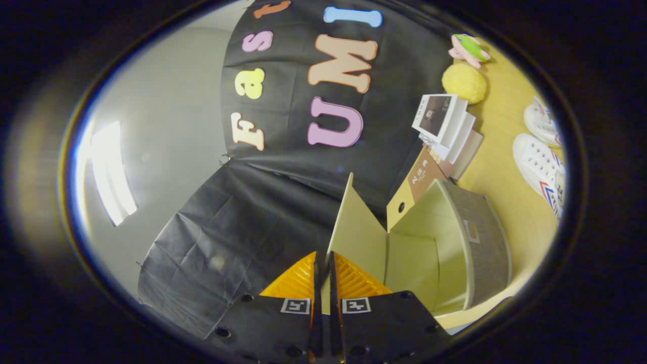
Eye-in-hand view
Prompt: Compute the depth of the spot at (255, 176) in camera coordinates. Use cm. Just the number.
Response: 111.2

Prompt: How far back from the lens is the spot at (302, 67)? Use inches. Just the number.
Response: 26.0

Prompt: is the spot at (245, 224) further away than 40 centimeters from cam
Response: yes

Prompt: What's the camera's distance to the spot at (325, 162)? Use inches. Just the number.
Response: 41.5

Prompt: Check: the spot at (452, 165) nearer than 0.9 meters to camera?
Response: yes

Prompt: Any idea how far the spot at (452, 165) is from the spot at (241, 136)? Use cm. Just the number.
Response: 129.6

